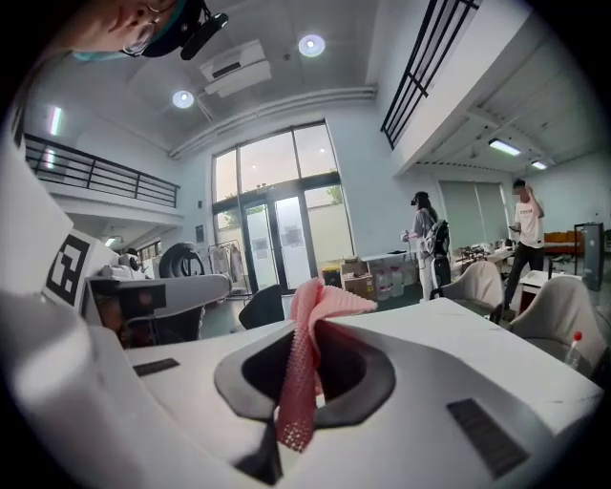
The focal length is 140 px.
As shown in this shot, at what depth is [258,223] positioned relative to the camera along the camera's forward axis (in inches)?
137.96

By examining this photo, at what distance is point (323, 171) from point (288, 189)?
955 millimetres

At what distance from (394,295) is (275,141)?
4.67m

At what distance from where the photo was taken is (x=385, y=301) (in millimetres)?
2203

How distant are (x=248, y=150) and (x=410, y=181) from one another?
4341mm

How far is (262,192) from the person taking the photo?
11.312 feet

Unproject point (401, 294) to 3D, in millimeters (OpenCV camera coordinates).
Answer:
(1645, 800, 2252)

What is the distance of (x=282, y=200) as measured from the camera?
3.41 m

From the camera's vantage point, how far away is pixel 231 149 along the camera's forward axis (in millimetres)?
3570

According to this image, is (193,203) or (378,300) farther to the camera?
(193,203)

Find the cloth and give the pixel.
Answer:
(303,368)

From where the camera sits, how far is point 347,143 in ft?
9.59

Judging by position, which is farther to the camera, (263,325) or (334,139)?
(334,139)

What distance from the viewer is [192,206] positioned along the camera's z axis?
343.5cm

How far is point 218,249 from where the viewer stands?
3.30m

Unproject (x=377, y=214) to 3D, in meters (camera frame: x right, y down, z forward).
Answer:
(1.464, -0.751, 2.863)

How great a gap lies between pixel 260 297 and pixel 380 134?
4.21m
